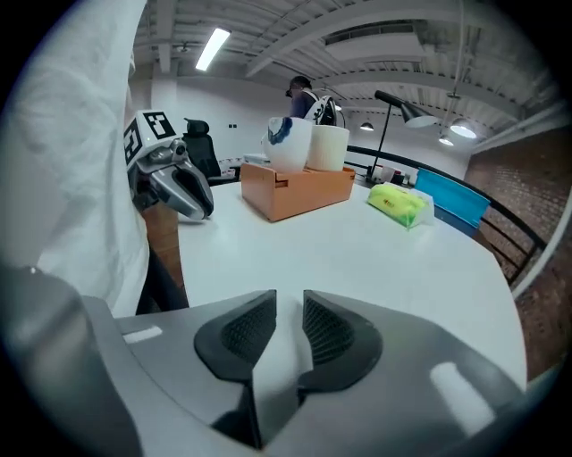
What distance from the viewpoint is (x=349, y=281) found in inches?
5.24

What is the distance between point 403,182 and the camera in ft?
2.785

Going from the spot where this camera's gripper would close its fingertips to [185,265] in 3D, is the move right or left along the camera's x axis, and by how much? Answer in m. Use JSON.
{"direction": "left", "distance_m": 0.111}

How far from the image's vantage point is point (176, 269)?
1.034 meters

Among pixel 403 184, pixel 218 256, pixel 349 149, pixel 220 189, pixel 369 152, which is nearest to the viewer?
pixel 218 256

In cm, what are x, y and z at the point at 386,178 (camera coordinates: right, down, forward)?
(59.9, -27.7, 68.2)

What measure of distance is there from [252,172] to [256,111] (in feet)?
13.975

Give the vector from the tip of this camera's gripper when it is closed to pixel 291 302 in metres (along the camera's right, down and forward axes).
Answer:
(0.012, 0.017, 0.006)

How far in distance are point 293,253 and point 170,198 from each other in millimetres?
192

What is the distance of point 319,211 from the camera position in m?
0.273

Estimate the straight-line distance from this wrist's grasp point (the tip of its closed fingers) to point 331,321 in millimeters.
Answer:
50

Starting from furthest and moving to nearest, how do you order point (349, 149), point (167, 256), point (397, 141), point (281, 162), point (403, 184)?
point (397, 141), point (349, 149), point (167, 256), point (403, 184), point (281, 162)

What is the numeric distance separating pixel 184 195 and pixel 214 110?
13.236 feet

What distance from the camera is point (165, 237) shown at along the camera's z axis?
4.441 feet

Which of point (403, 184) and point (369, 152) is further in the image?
point (369, 152)

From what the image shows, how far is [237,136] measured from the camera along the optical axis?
10.336 feet

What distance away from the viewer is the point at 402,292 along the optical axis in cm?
11.7

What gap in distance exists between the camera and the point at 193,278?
120 mm

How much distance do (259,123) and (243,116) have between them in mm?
504

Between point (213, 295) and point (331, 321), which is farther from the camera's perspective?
point (213, 295)

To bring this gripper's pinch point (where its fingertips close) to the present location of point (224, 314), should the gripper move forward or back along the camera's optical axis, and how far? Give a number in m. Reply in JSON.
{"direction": "back", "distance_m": 0.041}

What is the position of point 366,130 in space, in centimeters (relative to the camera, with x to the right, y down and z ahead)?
(300.7, -354.6, 403.0)

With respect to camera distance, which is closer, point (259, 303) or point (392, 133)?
point (259, 303)

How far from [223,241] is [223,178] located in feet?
3.228

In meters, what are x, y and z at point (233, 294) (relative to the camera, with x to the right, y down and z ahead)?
(-0.049, 0.065, 0.113)

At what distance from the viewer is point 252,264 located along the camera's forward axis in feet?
0.480

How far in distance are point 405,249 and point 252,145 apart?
421.9 cm
